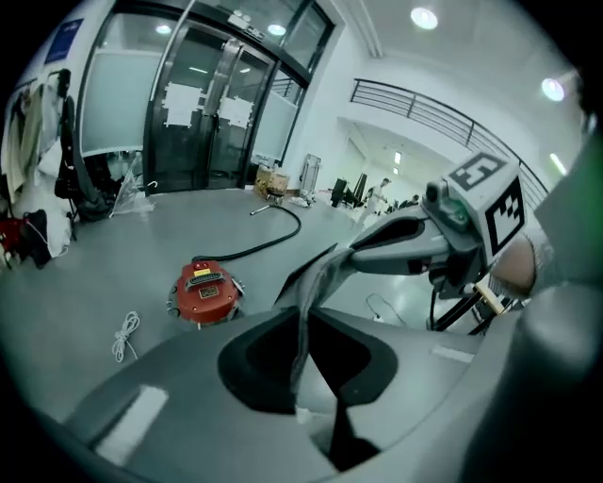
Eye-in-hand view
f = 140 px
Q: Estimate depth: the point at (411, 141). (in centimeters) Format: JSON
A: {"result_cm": 255.0}
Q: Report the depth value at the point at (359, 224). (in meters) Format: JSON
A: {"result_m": 3.520}
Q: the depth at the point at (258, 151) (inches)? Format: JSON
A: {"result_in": 99.5}
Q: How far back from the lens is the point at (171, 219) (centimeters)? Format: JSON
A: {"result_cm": 122.4}
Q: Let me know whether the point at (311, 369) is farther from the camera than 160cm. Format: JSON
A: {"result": false}
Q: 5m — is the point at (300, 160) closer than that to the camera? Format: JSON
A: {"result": true}
